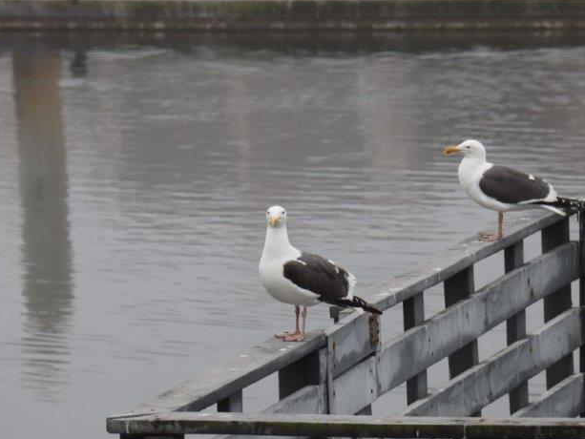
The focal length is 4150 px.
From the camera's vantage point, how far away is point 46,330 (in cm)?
2908

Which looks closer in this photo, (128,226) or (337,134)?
(128,226)

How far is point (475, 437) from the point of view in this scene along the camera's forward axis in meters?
10.6

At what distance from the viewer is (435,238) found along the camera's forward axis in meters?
34.6

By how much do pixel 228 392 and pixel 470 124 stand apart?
123ft

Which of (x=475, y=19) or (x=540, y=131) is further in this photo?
(x=475, y=19)

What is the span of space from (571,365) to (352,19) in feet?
169

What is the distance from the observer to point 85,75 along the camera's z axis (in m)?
60.9

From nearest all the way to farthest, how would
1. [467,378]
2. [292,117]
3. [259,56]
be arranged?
1. [467,378]
2. [292,117]
3. [259,56]

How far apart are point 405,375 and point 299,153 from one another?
30.0m

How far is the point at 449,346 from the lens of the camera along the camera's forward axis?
53.2 ft

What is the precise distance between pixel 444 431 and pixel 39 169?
1336 inches

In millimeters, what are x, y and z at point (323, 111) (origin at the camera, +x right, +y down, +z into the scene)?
(387, -1374, 52596)

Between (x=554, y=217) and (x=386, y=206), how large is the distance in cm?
1879

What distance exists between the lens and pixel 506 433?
415 inches

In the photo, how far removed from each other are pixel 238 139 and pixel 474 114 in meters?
4.50

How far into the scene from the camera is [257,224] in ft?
119

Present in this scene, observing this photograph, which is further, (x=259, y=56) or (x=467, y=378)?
(x=259, y=56)

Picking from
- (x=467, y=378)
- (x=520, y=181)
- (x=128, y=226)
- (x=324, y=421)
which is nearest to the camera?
(x=324, y=421)

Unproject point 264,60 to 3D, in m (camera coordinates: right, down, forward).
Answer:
(-0.43, -2.45, 63.94)

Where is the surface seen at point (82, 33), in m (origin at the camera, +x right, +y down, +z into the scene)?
(-3.70, -3.27, 73.13)

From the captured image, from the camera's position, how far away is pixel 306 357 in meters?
13.4

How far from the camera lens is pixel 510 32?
69502mm
